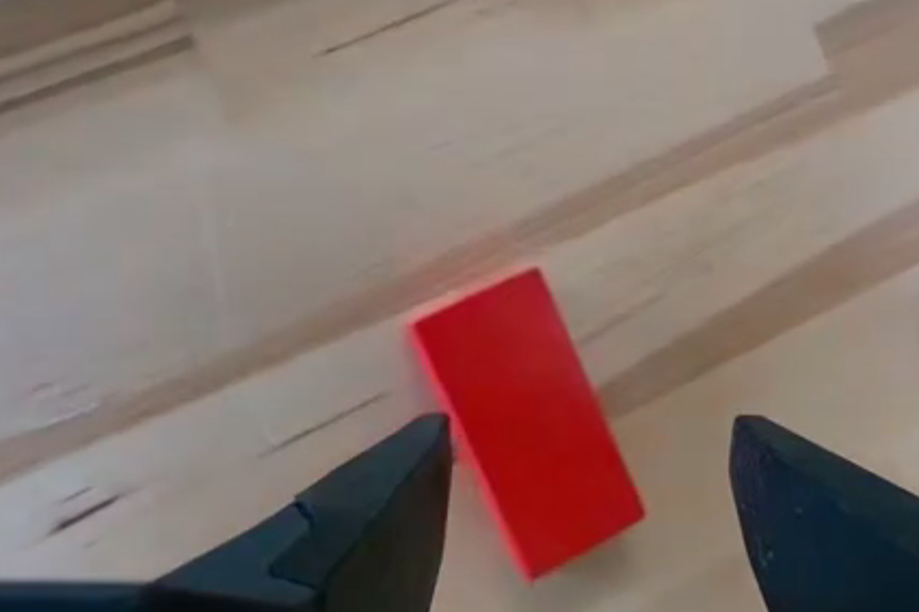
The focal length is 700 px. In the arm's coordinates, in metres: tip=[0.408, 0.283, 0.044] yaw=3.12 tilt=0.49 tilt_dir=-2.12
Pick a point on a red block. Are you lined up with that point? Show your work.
Red block: pixel (537, 444)
Going straight down, the gripper lands at: (539, 433)
Gap right in the picture: about 0.000 m
Gap up in the picture: about -0.002 m
Picture right, in the arm's axes = (cos(yaw), sin(yaw)) = (cos(3.12), sin(3.12)) = (-1.000, 0.022)
Picture up, in the arm's axes = (-sin(yaw), cos(yaw)) = (-0.022, -1.000)
Move = gap right * picture right + gap up * picture up = 0.000 * (-1.000, 0.022) + (-0.002) * (-0.022, -1.000) = (0.000, 0.002) m
Goal = tip + move = (0.408, 0.283) + (0.000, 0.002) = (0.408, 0.285) m
Length of the move = sqrt(0.000^2 + 0.002^2) = 0.002 m
Lined up (within 0.02 m)? 0.002 < 0.02, so yes
